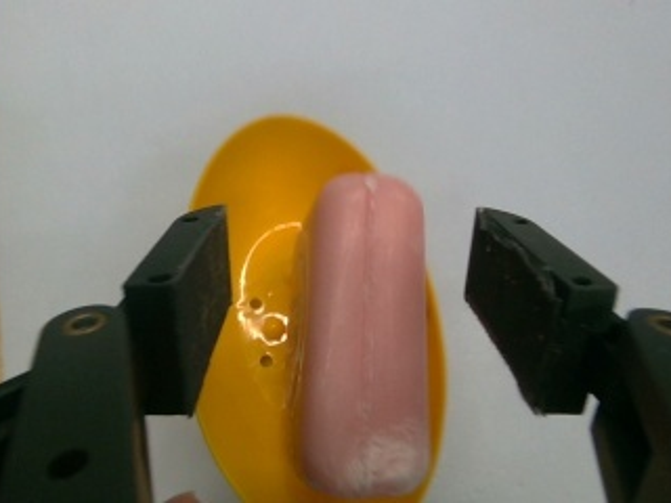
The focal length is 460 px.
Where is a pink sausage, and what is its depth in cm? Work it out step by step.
Location: (361, 382)
Endpoints: (305, 335), (424, 335)
Apparent span = 424 − 305 = 119 px
Actual span ≈ 2.8 cm
Distance = focal length × actual span ÷ apparent span = 460 × 2.8 ÷ 119 = 10.8 cm
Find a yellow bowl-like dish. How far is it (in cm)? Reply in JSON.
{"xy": [279, 160], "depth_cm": 15.7}
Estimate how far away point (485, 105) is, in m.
0.230
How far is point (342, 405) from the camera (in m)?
0.100
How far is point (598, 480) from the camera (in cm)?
16.6
